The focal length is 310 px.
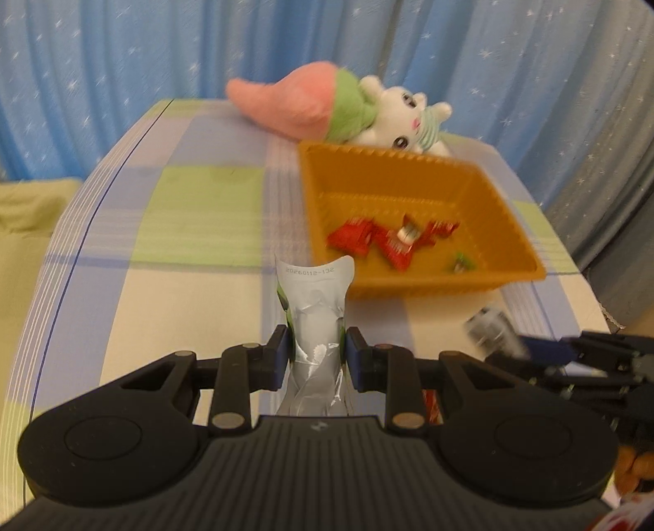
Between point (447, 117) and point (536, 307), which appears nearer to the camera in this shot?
point (536, 307)

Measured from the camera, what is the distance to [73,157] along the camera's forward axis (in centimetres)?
63.3

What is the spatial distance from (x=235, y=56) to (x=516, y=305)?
0.692 meters

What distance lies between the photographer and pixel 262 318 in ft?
0.930

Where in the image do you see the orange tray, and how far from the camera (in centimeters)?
(431, 282), 25.7 centimeters

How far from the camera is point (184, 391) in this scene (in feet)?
0.243

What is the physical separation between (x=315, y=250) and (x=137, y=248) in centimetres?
20.8

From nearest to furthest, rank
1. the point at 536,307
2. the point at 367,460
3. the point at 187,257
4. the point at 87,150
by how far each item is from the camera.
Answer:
1. the point at 367,460
2. the point at 187,257
3. the point at 536,307
4. the point at 87,150

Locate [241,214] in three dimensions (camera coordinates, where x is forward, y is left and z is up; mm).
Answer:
(358, 103, 62)

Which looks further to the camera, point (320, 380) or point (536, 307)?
point (536, 307)

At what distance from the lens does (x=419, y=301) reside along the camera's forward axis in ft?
1.075

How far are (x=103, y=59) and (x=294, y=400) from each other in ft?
2.650

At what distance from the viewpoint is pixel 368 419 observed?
0.204 ft

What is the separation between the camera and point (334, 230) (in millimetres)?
337

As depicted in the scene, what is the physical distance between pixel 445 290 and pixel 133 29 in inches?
30.46

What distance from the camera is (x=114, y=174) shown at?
14.27 inches

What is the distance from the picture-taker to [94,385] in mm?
202

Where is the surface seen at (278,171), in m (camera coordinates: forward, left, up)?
(0.422, 0.069, 0.135)
